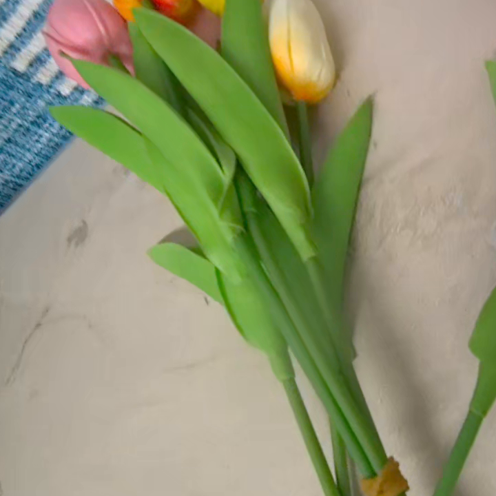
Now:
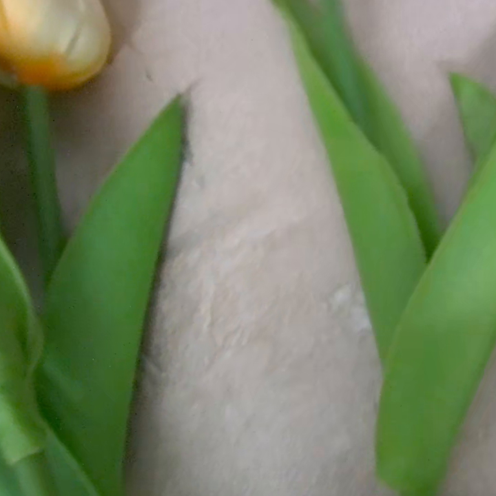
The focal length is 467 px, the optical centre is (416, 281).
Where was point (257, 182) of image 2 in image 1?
[406, 139]
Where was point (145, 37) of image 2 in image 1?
[347, 74]
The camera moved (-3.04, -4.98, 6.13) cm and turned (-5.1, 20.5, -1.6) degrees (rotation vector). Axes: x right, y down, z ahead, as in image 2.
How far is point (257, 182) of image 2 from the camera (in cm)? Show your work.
Same point in image 1: (406, 139)
Lens distortion: small, but non-square pixels can throw off triangulation
Depth ≈ 11.0 cm
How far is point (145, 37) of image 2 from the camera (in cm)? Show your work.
Same point in image 1: (347, 74)
Lens distortion: small, but non-square pixels can throw off triangulation
Depth ≈ 11.7 cm
